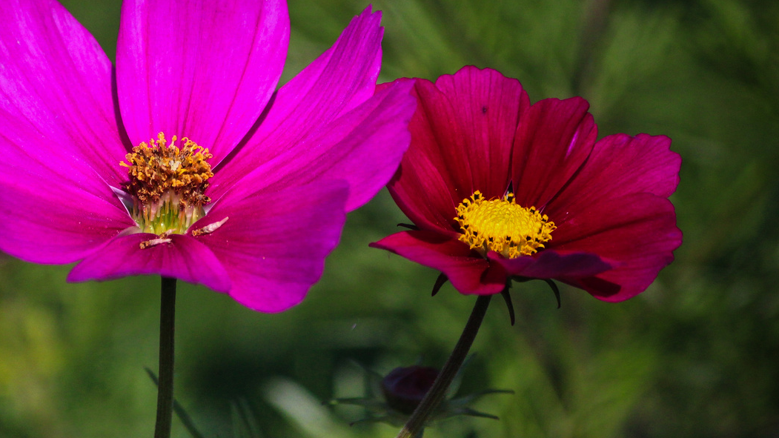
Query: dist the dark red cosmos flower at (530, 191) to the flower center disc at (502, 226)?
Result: 0.9 centimeters.
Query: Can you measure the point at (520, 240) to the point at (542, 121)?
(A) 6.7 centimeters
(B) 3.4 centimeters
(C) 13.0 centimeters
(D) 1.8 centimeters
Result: D
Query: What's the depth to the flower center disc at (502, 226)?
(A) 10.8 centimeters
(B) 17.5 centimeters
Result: B
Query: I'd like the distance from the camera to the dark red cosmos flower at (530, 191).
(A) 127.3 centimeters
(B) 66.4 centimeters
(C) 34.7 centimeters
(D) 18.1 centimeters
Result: D
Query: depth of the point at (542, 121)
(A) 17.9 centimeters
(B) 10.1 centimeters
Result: A
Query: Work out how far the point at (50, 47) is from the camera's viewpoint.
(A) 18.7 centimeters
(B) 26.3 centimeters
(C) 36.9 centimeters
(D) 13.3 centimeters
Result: A
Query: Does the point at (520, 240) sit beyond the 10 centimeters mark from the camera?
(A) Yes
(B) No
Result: A
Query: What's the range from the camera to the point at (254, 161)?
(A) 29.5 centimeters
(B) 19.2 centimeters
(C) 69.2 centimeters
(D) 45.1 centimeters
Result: B
